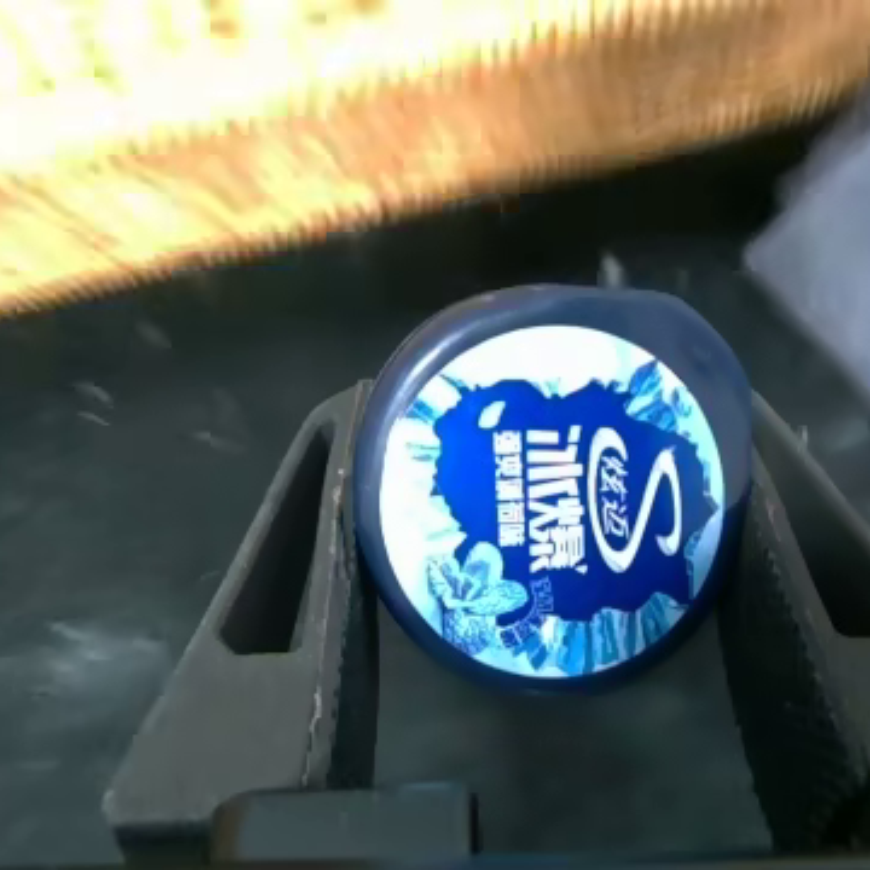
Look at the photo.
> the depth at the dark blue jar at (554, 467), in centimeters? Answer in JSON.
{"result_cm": 8.9}
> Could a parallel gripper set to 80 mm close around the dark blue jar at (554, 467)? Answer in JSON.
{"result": true}
